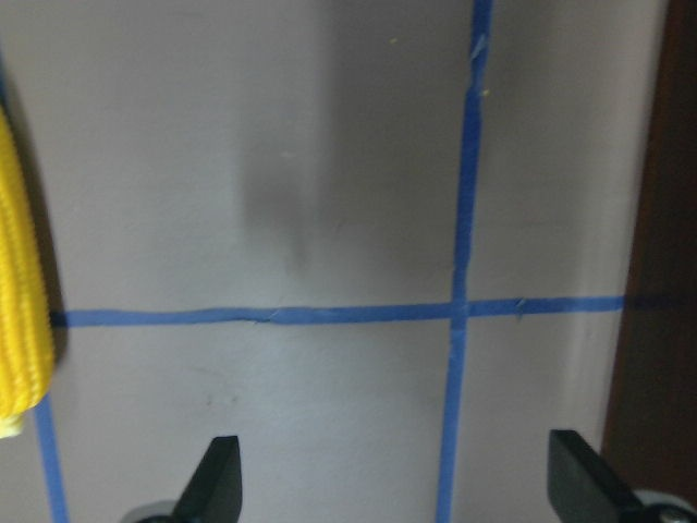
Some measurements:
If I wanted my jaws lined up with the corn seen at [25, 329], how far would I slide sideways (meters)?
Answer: left by 0.181 meters
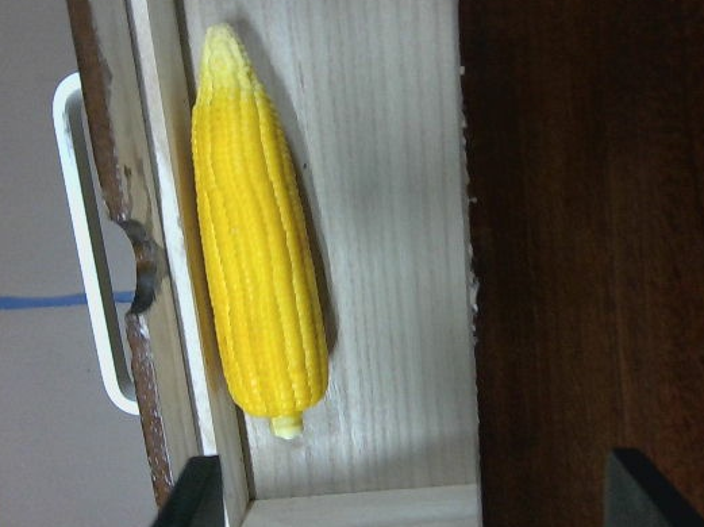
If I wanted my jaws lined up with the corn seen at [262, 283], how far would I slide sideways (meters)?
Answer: left by 0.057 meters
